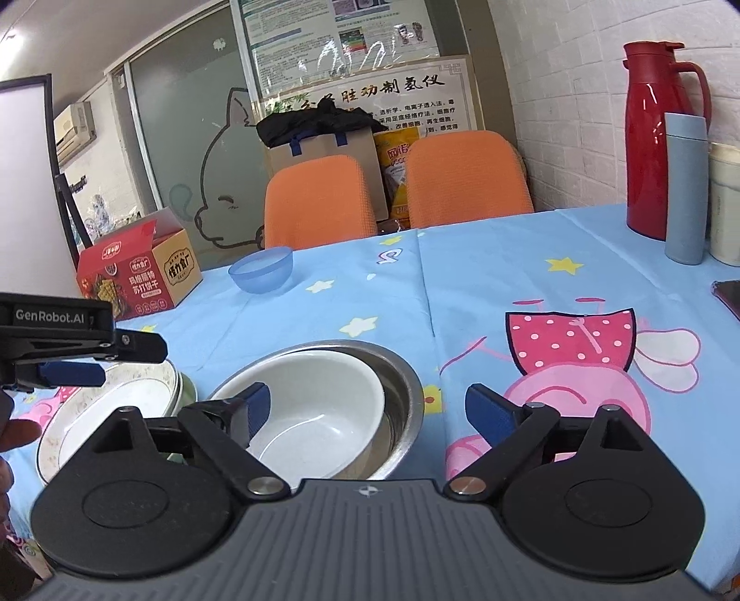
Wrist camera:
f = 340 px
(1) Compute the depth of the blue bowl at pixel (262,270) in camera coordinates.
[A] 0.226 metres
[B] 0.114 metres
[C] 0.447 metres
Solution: C
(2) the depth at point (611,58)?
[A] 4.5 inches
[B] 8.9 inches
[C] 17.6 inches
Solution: C
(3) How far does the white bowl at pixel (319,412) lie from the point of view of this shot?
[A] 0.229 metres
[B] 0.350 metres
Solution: A
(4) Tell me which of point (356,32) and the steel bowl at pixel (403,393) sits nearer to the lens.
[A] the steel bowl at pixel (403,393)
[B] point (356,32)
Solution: A
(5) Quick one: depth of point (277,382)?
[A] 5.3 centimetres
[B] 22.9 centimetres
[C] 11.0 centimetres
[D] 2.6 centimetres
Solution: B
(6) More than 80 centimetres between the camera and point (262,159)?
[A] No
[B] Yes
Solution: B
